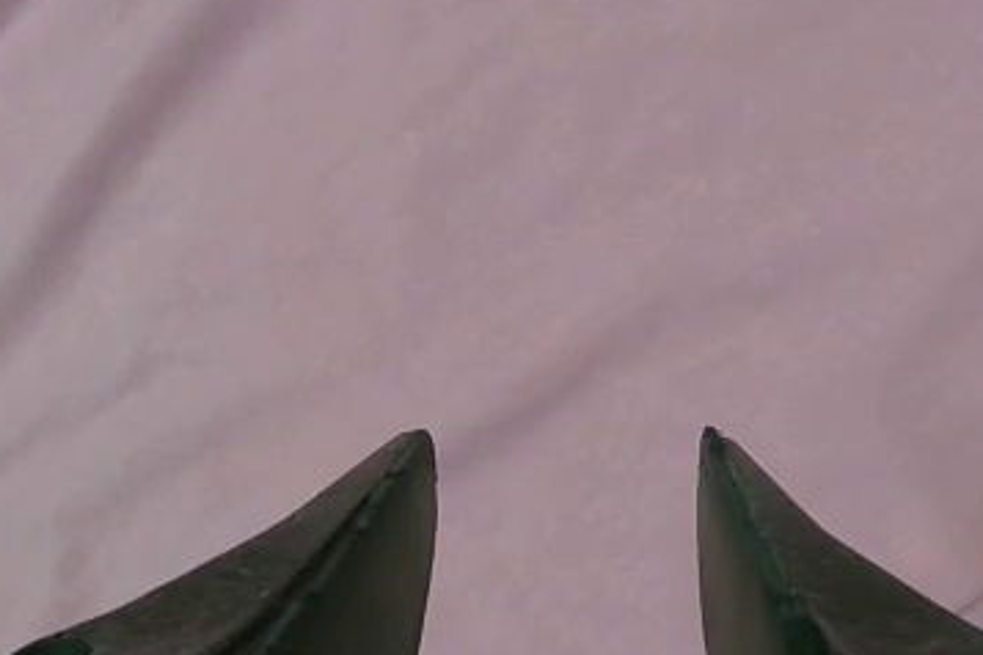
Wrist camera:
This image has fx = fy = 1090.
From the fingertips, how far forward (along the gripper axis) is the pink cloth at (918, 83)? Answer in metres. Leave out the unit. 0.129
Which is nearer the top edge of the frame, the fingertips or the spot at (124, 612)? the fingertips
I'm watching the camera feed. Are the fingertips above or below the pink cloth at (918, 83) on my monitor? below
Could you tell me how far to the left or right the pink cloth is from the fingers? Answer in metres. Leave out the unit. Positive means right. 0.080
